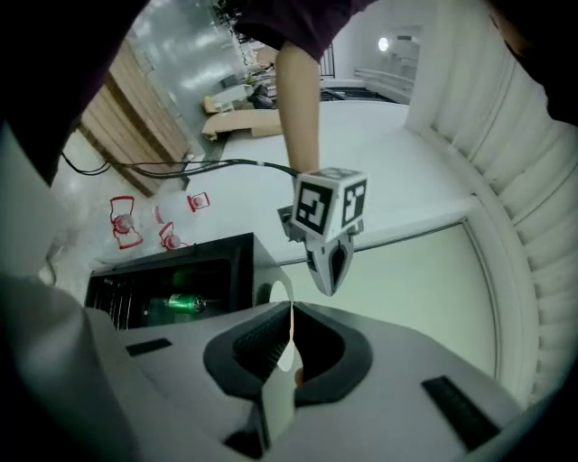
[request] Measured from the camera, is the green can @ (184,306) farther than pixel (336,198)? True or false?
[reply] true
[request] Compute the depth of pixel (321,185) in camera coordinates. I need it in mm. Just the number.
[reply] 153
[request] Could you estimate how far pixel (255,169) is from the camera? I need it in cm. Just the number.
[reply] 106
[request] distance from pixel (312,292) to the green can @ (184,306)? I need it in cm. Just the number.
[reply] 65
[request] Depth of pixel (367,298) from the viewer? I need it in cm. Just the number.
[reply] 70
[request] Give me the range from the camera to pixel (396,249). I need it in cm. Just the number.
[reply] 78
